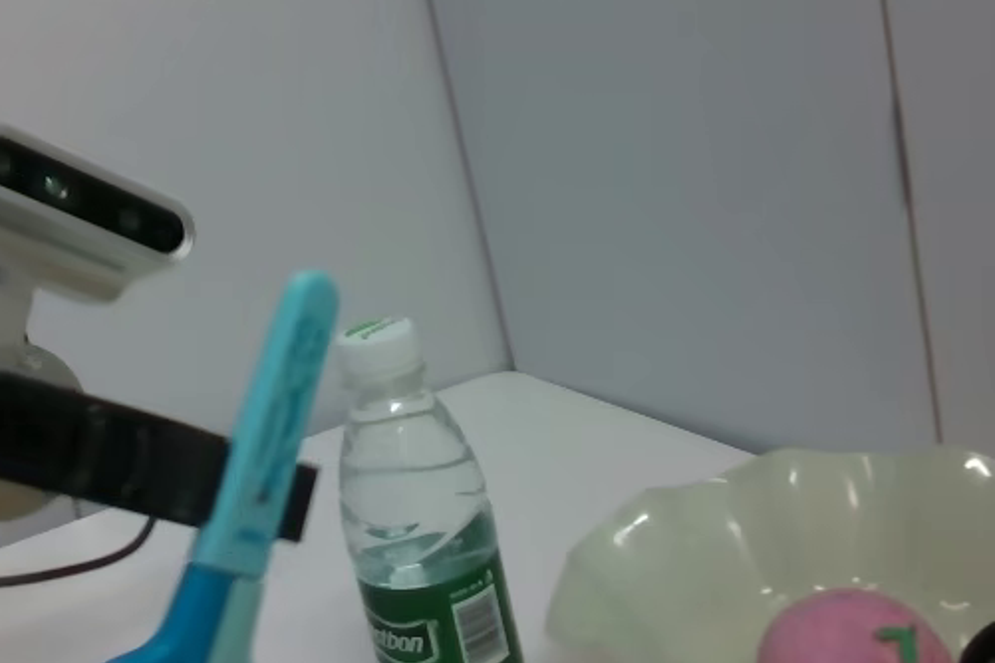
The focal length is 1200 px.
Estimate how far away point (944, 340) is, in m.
0.569
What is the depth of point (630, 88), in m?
0.718
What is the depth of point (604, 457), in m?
0.753
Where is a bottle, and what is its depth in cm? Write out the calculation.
Location: (420, 525)
Edges: (351, 560), (494, 525)
Size in the image = sqrt((494 - 351)**2 + (560 - 525)**2) = 147 px
Real size ~ 5.8 cm
Distance = focal length * real size / size in the image = 1200 * 5.8 / 147 = 47.3 cm
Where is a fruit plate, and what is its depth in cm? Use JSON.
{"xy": [670, 594], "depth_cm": 52.7}
